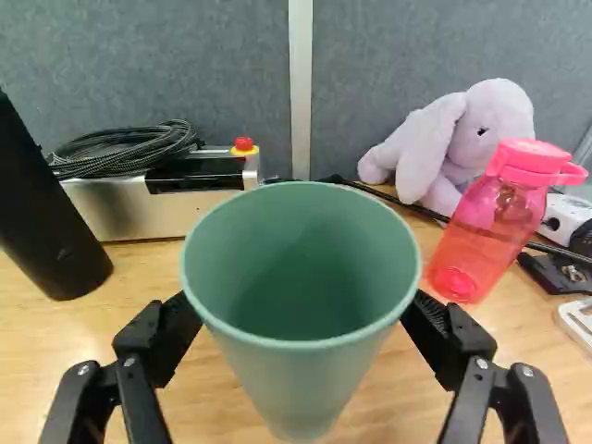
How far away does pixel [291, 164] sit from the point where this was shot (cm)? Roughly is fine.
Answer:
Around 54 cm.
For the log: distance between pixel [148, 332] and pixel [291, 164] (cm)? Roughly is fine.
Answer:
About 48 cm, straight-line.
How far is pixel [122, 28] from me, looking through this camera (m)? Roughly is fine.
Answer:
Roughly 0.35 m from the viewpoint.
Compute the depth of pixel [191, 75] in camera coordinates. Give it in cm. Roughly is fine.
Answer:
I'd estimate 40 cm.
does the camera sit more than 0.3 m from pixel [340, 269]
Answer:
no
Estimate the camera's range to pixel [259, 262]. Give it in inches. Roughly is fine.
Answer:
It's roughly 5 in from the lens.
